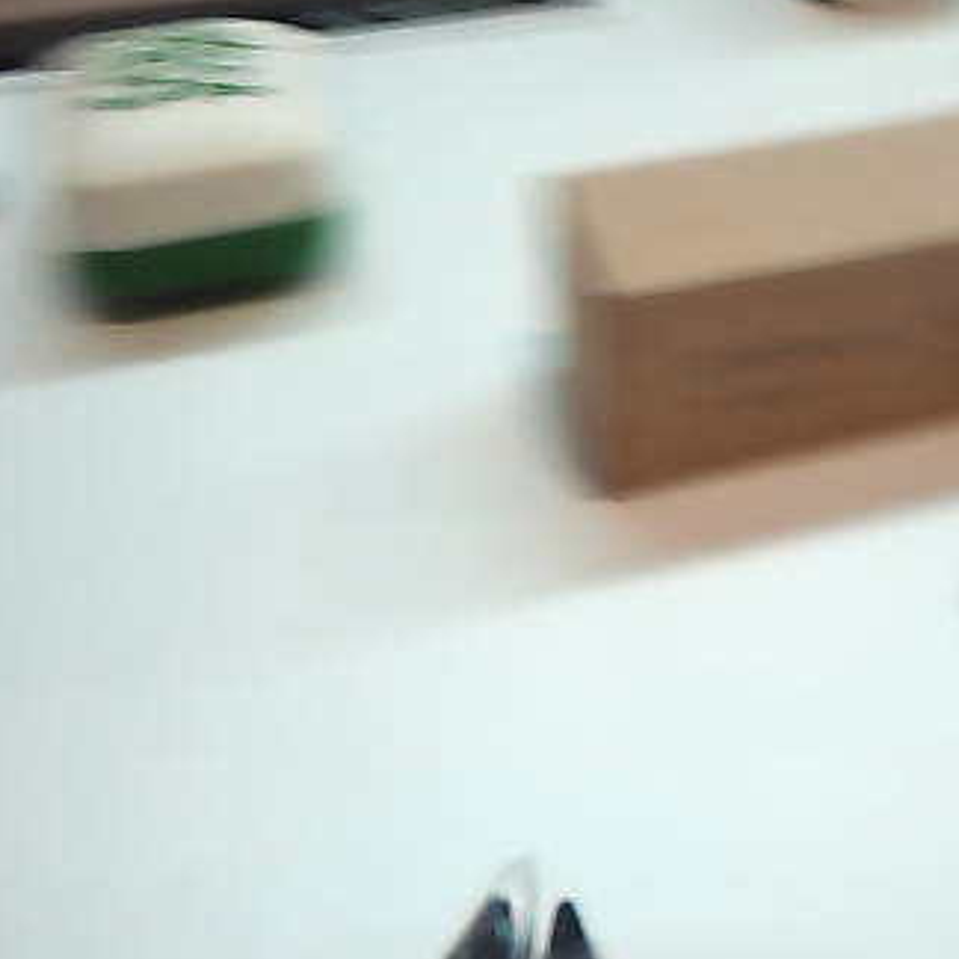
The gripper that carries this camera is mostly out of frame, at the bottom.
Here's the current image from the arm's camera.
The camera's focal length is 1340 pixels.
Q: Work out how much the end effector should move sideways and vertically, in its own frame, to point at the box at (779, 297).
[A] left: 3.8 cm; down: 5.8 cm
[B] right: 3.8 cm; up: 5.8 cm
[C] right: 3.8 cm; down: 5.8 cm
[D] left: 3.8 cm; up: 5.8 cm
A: C
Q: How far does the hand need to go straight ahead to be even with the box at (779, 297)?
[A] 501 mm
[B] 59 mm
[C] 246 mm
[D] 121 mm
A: C
